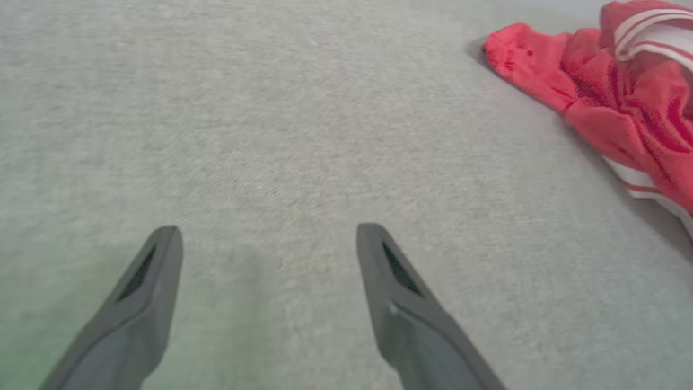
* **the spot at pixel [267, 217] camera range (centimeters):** 16.1
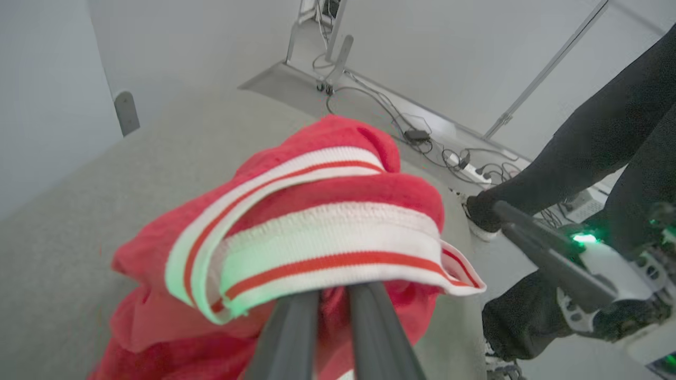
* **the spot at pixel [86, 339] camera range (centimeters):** 19.5
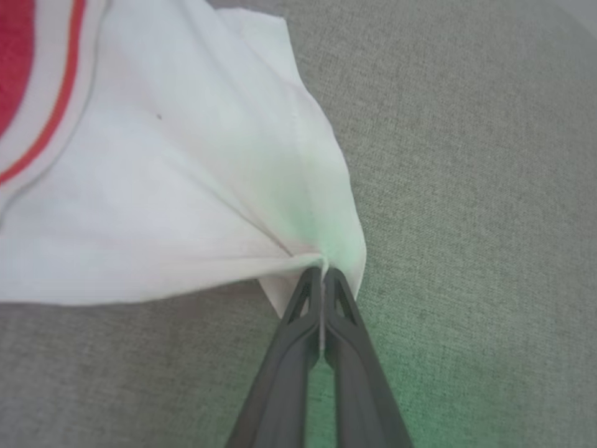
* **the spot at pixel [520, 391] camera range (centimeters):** 11.6
